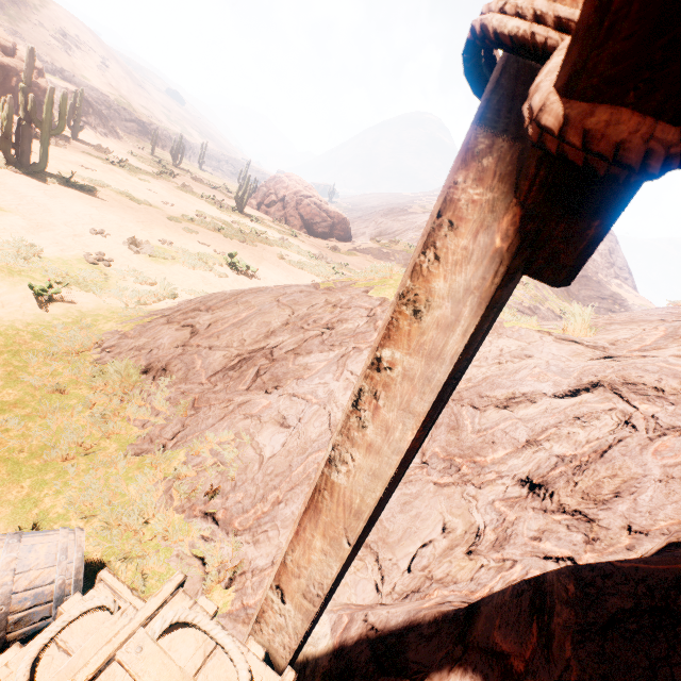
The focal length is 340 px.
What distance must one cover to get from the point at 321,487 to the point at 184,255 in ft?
35.8

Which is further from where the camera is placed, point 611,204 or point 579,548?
point 579,548

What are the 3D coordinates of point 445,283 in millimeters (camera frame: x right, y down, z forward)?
(252, -137, 818)

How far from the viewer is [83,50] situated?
5991cm

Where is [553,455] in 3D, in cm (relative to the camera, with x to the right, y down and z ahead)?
(168, 91, 268)

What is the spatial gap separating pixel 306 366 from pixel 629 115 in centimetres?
346

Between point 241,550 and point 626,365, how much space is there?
365 centimetres

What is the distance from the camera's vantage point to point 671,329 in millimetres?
3402

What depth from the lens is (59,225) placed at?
9.03 metres

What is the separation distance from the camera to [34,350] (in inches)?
179

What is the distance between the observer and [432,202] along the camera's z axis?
6875cm

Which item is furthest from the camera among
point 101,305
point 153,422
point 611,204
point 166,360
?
point 101,305

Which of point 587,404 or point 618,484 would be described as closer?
point 618,484

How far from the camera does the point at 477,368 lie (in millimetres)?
3391

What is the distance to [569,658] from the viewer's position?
123cm

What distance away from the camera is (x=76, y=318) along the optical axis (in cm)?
559

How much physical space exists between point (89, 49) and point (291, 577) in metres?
92.5

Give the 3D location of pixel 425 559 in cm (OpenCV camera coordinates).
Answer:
(62, 161, 250)

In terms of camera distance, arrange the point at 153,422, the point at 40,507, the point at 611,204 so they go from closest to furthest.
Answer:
the point at 611,204 < the point at 40,507 < the point at 153,422

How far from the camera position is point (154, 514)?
2.91 meters

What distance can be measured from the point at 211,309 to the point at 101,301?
295 centimetres

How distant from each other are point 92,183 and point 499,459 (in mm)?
18842

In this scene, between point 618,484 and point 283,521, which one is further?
point 283,521
